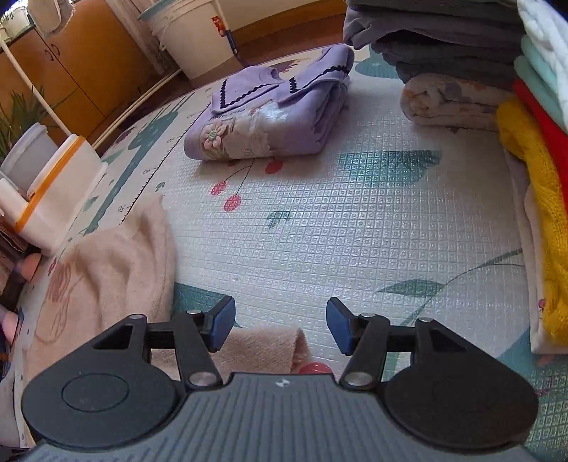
**Question:** Let me know the depth of the folded lilac garment at <280, 117>. Reply in plain English.
**Answer:** Judging by eye, the folded lilac garment at <280, 117> is 0.268 meters from the camera.

**Question:** 0.089 meters: is the pink cuff at <263, 348> farther than that from the camera? Yes or no?
**Answer:** yes

**Question:** Which is nearer to us in this shot, the spot at <284, 114> or the mat at <355, 220>? Reply in plain English.
**Answer:** Measured from the camera, the closer of the spot at <284, 114> and the mat at <355, 220> is the mat at <355, 220>.

**Question:** Check which of the spot at <168, 243> and the spot at <467, 409> is farther from the camera. Reply in plain English.
**Answer:** Between the spot at <168, 243> and the spot at <467, 409>, the more distant from the lens is the spot at <168, 243>.

**Question:** Camera-to-sweater at <114, 270> range? Reply in plain English.
**Answer:** The camera sees the sweater at <114, 270> at a depth of 0.281 meters.

**Question:** Could you figure out which of the spot at <88, 199> and the spot at <333, 172> is farther away? Reply in plain English.
**Answer:** Out of the spot at <88, 199> and the spot at <333, 172>, the one further from the camera is the spot at <88, 199>.

